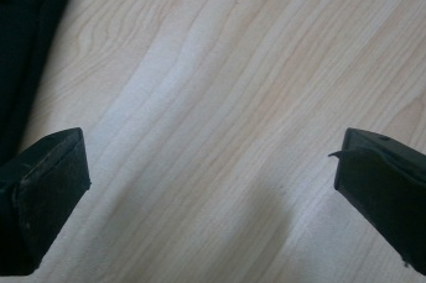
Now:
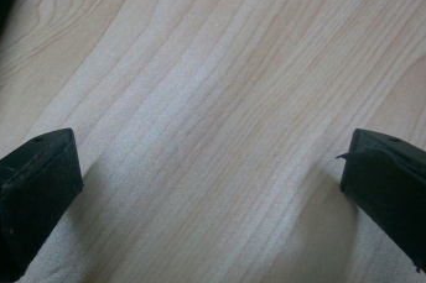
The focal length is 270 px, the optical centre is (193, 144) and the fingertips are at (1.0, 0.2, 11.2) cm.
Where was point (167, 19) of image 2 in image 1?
[193, 57]
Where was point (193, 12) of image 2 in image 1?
[216, 52]
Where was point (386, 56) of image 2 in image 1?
[379, 102]
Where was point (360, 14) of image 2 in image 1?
[360, 62]
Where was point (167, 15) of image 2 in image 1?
[193, 53]
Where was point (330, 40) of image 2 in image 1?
[332, 85]
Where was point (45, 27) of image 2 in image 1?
[84, 59]
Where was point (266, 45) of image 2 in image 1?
[278, 87]
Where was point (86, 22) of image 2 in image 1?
[121, 56]
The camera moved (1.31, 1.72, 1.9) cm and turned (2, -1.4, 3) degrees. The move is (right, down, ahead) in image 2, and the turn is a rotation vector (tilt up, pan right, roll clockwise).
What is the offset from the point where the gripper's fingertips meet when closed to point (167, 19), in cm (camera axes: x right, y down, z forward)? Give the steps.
In image 1: (193, 57)
Lens distortion: small
With the camera's turn undone = (193, 57) rotated by (-2, 1.4, -3) degrees = (195, 67)
Parallax in y = 67 − 19 = 48 px
Pixels from centre = 67 − 144 = -77 px
Depth = (focal length × move down − pixels from centre × move ahead) ÷ parallax = (270 × 1.72 − (-77) × 1.9) ÷ 48 = (464.4 − (-146.3)) ÷ 48 = 610.7 ÷ 48 = 12.7 cm
Right of the camera = (x − centre x) × depth ÷ focal length = (167 − 193) × 12.7 ÷ 270 = -1.2 cm
Down from the camera = (y − centre y) × depth ÷ focal length = (19 − 144) × 12.7 ÷ 270 = -5.9 cm
From the fingertips = (right, down, depth) − fingertips = (-1.2, -5.9, 12.7) − (1.0, 0.2, 11.2) = (-2.2, -6.1, 1.5) cm
Between the fingers? no
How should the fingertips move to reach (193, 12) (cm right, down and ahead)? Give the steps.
In image 1: (216, 52)
Lens distortion: small
With the camera's turn undone = (216, 52) rotated by (-2, 1.4, -3) degrees = (218, 61)
Parallax in y = 61 − 12 = 49 px
Pixels from centre = 61 − 144 = -83 px
Depth = (focal length × move down − pixels from centre × move ahead) ÷ parallax = (270 × 1.72 − (-83) × 1.9) ÷ 49 = (464.4 − (-157.7)) ÷ 49 = 622.1 ÷ 49 = 12.7 cm
Right of the camera = (x − centre x) × depth ÷ focal length = (193 − 193) × 12.7 ÷ 270 = 0.0 cm
Down from the camera = (y − centre y) × depth ÷ focal length = (12 − 144) × 12.7 ÷ 270 = -6.2 cm
From the fingertips = (right, down, depth) − fingertips = (0.0, -6.2, 12.7) − (1.0, 0.2, 11.2) = (-1.0, -6.4, 1.5) cm
Between the fingers? no
